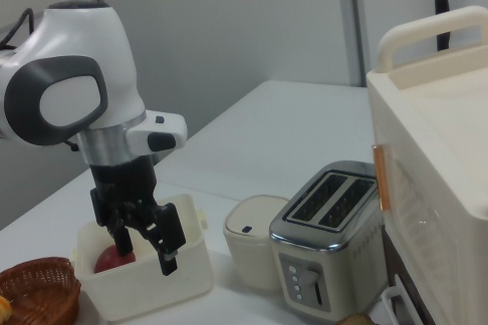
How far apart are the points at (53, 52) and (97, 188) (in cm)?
19.1
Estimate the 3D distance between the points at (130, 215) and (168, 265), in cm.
8.2
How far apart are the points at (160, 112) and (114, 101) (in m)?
0.080
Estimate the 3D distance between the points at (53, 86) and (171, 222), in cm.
23.0
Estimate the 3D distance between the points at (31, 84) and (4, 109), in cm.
3.7
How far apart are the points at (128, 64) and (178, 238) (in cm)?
22.3
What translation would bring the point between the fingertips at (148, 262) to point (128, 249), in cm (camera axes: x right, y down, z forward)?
-3.3, -1.6, 2.6
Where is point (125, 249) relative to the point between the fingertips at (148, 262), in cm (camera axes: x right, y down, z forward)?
-3.6, -1.6, 2.2
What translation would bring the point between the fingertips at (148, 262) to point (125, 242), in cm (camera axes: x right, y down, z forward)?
-3.5, -2.6, 1.9
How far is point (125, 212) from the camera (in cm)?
78.8
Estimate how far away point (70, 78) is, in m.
0.616
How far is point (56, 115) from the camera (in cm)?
61.6
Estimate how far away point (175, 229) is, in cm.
75.8
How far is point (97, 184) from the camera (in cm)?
75.0
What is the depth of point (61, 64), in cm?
61.9
